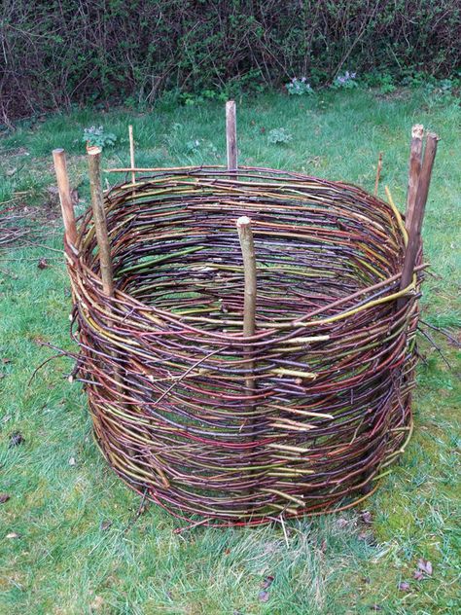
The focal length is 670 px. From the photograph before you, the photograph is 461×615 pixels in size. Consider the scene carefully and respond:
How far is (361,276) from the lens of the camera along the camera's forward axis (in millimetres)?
3098

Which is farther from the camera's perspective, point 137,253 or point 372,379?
point 137,253

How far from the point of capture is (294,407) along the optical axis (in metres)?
2.23

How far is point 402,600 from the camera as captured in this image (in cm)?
225

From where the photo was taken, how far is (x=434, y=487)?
2654 mm

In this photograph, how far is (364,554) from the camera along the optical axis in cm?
240

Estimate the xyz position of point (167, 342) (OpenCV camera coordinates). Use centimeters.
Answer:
(-20, 11, 215)

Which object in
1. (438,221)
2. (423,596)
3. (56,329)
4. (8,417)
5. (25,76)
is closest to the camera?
(423,596)

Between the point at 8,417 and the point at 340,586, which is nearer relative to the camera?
the point at 340,586

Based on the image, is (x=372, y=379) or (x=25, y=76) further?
(x=25, y=76)

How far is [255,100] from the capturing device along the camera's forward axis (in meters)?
7.01

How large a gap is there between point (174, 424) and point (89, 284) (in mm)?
580

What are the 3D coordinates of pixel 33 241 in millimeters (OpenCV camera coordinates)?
(-1400, -467, 4730)

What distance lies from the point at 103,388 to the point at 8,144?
14.1 feet

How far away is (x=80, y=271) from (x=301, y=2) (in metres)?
5.15

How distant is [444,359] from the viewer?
10.7ft

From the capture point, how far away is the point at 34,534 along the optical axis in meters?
2.56

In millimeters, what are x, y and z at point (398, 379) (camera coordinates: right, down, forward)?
(626, 267, 2484)

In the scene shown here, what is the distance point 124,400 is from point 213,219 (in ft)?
3.74

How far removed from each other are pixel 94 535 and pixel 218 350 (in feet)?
3.19

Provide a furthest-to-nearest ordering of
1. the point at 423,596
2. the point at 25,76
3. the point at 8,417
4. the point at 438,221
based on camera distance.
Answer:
the point at 25,76 → the point at 438,221 → the point at 8,417 → the point at 423,596

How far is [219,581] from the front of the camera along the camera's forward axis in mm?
2330

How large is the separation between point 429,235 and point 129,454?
2.86 m
